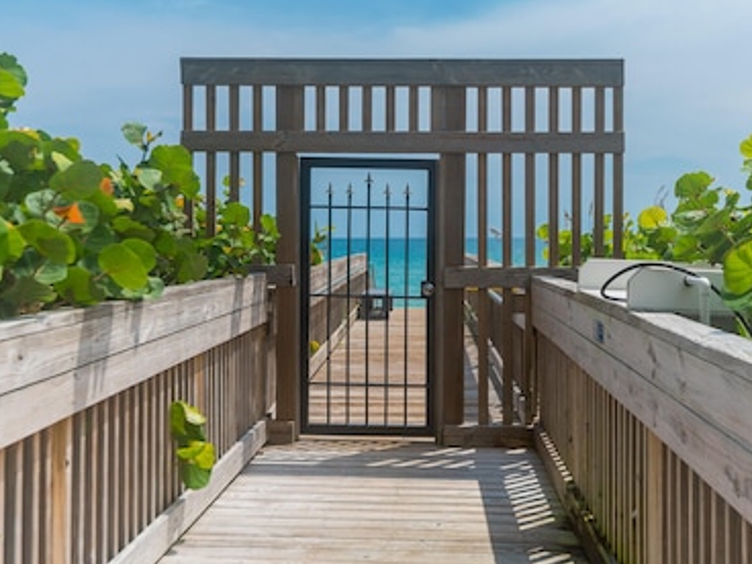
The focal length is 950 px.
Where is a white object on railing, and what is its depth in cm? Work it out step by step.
Location: (656, 287)
Endpoints: (577, 274), (730, 309)
Size in pixels = sqrt((730 - 577)^2 + (309 - 274)^2) = 157 px
Actual size ≈ 62.7 cm
Depth = focal length * actual size / size in pixels = 950 * 62.7 / 157 = 379.4 cm
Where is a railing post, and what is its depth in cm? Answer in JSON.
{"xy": [60, 515], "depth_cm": 365.3}
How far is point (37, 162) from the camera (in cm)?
365.9
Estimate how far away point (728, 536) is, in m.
3.021
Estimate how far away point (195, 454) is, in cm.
474.4
